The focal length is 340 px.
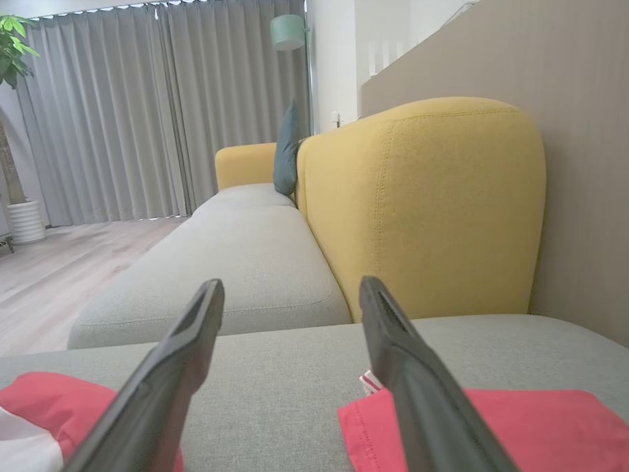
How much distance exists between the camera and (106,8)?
3181mm

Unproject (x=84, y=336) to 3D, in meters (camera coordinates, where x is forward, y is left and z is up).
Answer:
(0.585, 0.432, -0.189)

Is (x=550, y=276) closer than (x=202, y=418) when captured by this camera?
No

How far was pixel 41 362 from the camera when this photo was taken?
0.408 meters

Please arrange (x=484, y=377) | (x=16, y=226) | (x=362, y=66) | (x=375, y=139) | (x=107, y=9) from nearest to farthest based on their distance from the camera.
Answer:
(x=484, y=377) → (x=375, y=139) → (x=362, y=66) → (x=16, y=226) → (x=107, y=9)

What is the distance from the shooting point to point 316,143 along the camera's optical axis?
4.276 ft

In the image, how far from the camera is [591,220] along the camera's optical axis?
523 millimetres

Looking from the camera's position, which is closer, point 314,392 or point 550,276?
point 314,392

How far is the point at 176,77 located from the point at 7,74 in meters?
1.411

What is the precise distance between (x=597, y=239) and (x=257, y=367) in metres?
0.518

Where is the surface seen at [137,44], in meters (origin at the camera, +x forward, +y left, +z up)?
(3.301, 1.744, 1.897)

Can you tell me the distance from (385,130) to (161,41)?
3.655m

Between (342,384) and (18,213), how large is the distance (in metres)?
3.575

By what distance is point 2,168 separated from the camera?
282.5 centimetres

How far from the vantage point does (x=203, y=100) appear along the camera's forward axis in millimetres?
3500

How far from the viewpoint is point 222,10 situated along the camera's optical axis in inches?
132.22

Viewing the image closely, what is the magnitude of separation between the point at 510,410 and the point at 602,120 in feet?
1.509

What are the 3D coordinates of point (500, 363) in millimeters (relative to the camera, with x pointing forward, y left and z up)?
(370, -202, -139)

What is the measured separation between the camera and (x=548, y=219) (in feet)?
1.974

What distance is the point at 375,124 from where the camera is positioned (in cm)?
60.6

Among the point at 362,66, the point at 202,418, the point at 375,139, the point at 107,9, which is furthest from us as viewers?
the point at 107,9

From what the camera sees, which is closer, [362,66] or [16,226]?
[362,66]

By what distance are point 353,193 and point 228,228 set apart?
0.663m
